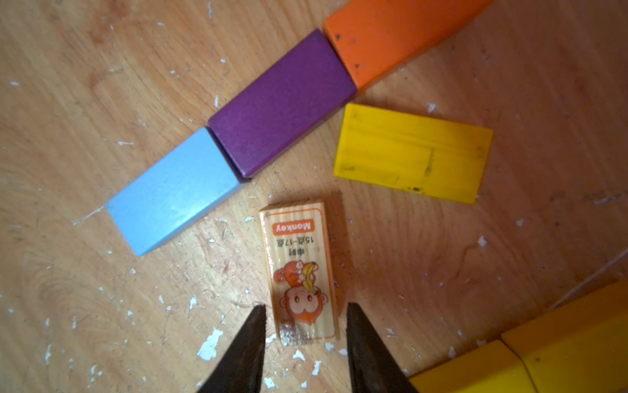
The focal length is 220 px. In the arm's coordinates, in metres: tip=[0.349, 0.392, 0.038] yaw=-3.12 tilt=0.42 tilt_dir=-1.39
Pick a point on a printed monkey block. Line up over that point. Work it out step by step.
Printed monkey block: at (298, 272)
Spot straight below the gripper: (309, 312)
Offset right in the image: about -0.005 m
Offset up in the image: about 0.017 m
Image right, in the arm's axes = (cos(yaw), sin(yaw)) = (cos(-3.12), sin(-3.12)) = (-1.000, -0.022)
Image up, in the arm's axes = (-sin(yaw), cos(yaw)) = (0.022, -1.000)
Move = offset right * image right + offset up * image up = -0.005 * (-1.000, -0.022) + 0.017 * (0.022, -1.000) = (0.005, -0.017) m
New position = tip + move = (0.349, 0.392) + (0.005, -0.017) = (0.354, 0.375) m
Length of the move = sqrt(0.005^2 + (-0.017)^2) = 0.018 m
Lined up already (within 0.02 m)? 0.018 < 0.02, so yes
